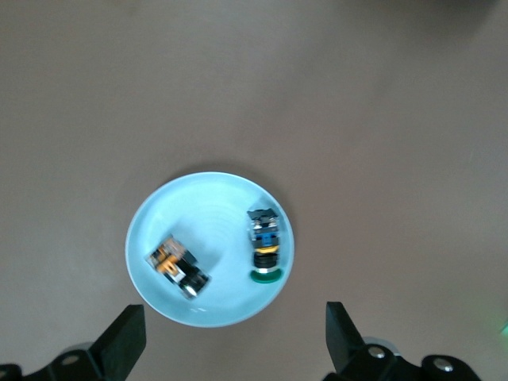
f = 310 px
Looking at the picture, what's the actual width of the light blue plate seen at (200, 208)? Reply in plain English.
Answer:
From the image, the width of the light blue plate seen at (200, 208) is estimated at 18 cm.
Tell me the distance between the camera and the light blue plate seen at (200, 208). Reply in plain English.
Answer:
The light blue plate seen at (200, 208) appears at a camera distance of 35 cm.
